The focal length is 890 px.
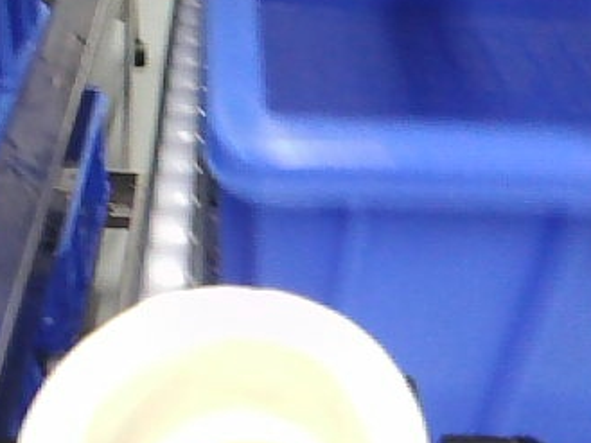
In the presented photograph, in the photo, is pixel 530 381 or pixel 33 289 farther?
pixel 33 289

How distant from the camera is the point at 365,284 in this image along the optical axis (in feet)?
0.945

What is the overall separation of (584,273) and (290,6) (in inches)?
17.79

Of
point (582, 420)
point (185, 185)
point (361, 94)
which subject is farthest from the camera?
point (361, 94)

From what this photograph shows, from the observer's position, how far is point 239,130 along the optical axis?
253 millimetres

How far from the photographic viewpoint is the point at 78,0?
67.7 cm

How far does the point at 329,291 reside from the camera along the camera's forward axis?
0.949 ft

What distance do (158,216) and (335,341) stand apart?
376mm

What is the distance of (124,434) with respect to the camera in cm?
10.1

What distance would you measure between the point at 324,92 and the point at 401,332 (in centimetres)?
32.8

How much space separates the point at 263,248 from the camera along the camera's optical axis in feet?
0.911

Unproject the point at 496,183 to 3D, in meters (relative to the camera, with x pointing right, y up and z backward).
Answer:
(0.057, 0.011, -0.258)

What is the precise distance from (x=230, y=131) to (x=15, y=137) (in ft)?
0.974

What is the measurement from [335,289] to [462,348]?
58 millimetres

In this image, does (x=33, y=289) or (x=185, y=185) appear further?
(x=185, y=185)

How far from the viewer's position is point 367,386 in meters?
0.100

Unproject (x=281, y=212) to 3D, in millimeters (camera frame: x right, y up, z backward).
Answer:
(-4, 3, -264)

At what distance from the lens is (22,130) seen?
52.0 centimetres

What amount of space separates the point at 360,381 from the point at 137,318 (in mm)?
28

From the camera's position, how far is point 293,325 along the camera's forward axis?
10.6 cm

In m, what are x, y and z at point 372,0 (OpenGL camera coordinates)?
(0.058, 0.170, -0.693)

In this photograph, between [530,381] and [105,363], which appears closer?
[105,363]

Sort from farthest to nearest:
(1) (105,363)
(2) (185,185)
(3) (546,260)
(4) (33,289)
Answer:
(2) (185,185), (4) (33,289), (3) (546,260), (1) (105,363)
